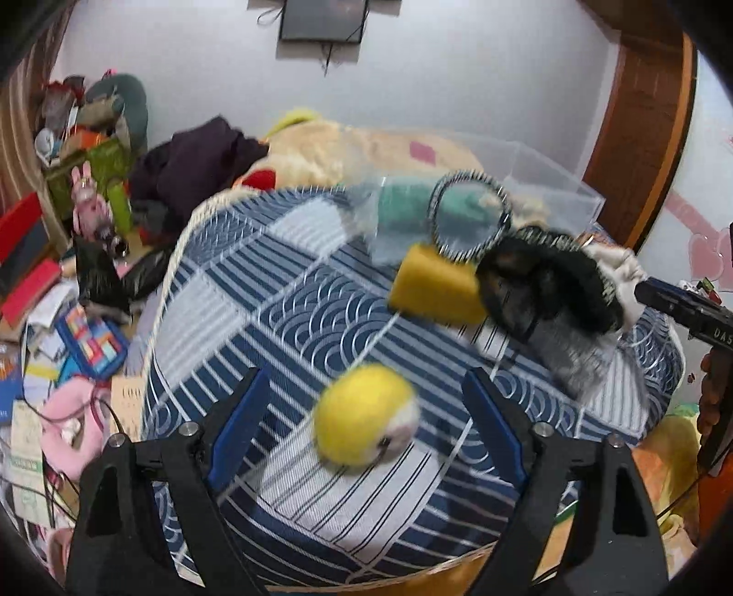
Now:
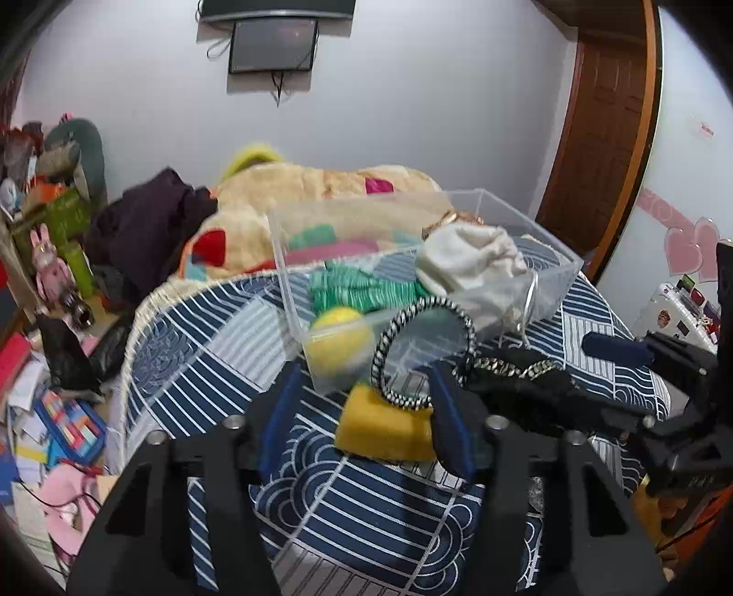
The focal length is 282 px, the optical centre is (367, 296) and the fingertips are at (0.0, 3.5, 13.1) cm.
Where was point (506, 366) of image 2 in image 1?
[538, 235]
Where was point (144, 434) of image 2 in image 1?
[190, 294]
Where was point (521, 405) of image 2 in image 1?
[551, 274]
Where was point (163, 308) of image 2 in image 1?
[221, 207]
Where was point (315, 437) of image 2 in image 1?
[369, 296]
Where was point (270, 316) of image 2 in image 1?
[331, 209]
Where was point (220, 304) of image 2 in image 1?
[279, 203]
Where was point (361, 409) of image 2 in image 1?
[417, 259]
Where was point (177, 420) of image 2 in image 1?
[230, 280]
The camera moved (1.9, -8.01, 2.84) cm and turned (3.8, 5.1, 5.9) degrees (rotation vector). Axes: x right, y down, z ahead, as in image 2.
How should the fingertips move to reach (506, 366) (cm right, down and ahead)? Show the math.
In image 1: (538, 235)
Lens distortion: too large to triangulate
Depth by eye ~ 13.7 cm
Right of the camera ~ 7.6 cm
Down from the camera ~ 3.8 cm
Offset = (right, down, depth) - fingertips = (7.6, 3.8, 13.7) - (0.0, 3.5, 13.1) = (7.6, 0.3, 0.6) cm
Between the fingers? no
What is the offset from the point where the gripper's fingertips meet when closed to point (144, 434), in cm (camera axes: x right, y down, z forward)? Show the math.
In image 1: (190, 294)
Lens distortion: too large to triangulate
Depth by eye ~ 14.6 cm
Right of the camera ~ -17.2 cm
Down from the camera ~ 10.6 cm
Offset = (right, down, depth) - fingertips = (-17.2, 10.6, 14.6) - (0.0, 3.5, 13.1) = (-17.2, 7.1, 1.5) cm
Between the fingers? no
